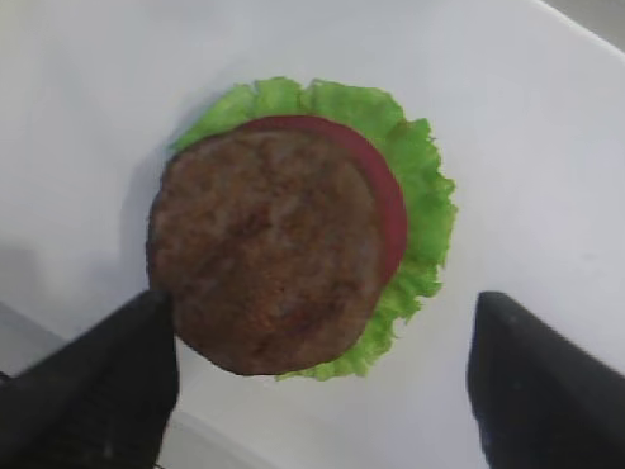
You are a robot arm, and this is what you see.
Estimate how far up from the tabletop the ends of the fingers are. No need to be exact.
The tips are 14 cm up.

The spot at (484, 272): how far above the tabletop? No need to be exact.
It's 0 cm up.

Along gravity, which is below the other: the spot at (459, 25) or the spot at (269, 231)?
It's the spot at (459, 25).

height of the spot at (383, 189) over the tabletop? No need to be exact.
It's 3 cm up.

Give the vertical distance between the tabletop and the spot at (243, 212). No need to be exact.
Its height is 4 cm.

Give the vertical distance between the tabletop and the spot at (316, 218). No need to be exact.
It's 4 cm up.

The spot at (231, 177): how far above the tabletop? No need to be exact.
Its height is 4 cm.

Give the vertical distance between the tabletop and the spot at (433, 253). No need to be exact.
Its height is 3 cm.

